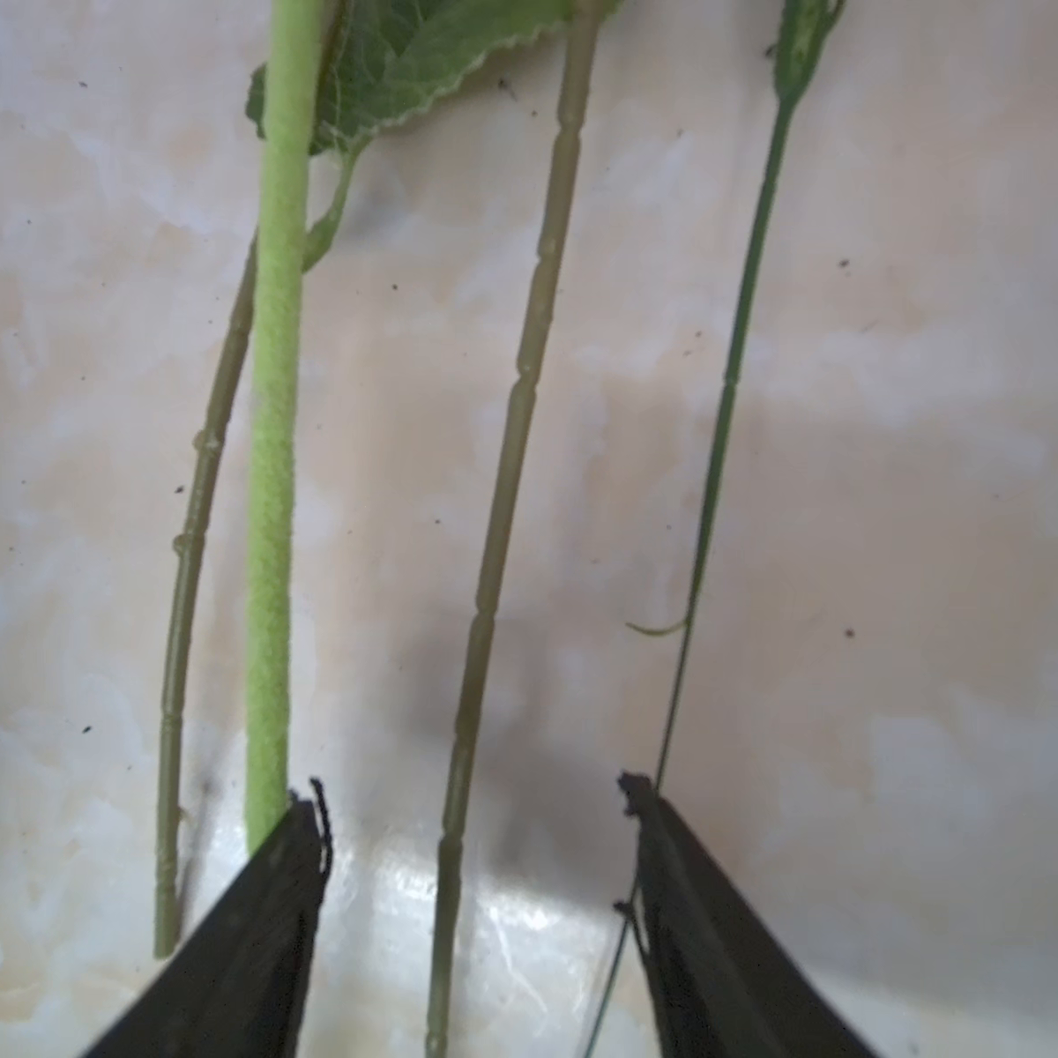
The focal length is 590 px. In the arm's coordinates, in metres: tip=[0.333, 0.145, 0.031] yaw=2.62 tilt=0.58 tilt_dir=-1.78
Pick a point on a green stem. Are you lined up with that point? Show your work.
Green stem: pixel (489, 567)
Going straight down, the gripper lands at: (502, 794)
Error right in the picture ≈ -0.003 m
Error up in the picture ≈ 0.042 m
Picture right, in the arm's axes = (cos(yaw), sin(yaw)) = (cos(2.62), sin(2.62)) = (-0.867, 0.498)
Picture up, in the arm's axes = (-sin(yaw), cos(yaw)) = (-0.498, -0.867)
Move = error right × picture right + error up × picture up = -0.003 × (-0.867, 0.498) + 0.042 × (-0.498, -0.867) = (-0.018, -0.038) m
New position = tip + move = (0.333, 0.145) + (-0.018, -0.038) = (0.315, 0.107) m
Length of the move = √((-0.018)² + (-0.038)²) = 0.042 m
Lined up (within 0.02 m)? 0.042 ≥ 0.02, so no
